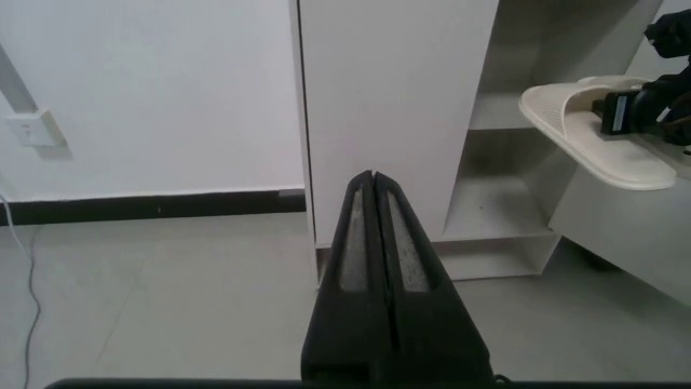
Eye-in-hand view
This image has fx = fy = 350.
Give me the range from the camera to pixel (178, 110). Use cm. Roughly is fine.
65 cm from the camera.
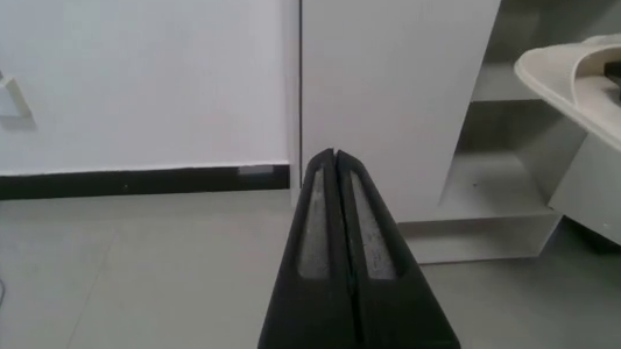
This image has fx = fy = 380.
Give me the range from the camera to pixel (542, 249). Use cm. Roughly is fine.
74 cm from the camera.
